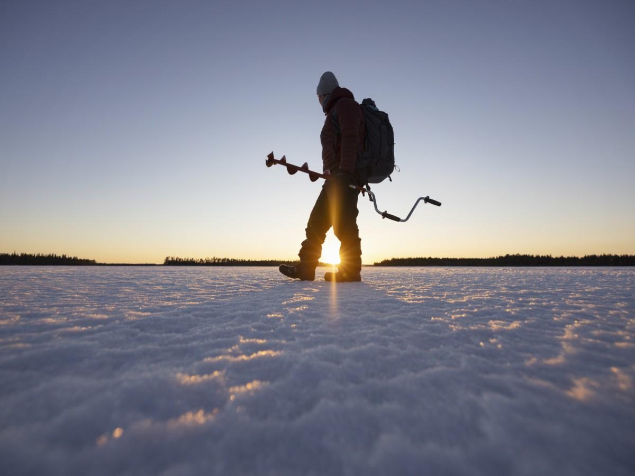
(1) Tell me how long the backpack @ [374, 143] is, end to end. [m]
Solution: 0.71 m
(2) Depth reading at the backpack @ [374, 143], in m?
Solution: 2.92 m
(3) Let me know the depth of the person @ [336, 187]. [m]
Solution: 2.82 m
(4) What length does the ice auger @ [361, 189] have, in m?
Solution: 1.50 m
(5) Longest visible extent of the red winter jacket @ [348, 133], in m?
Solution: 0.65 m
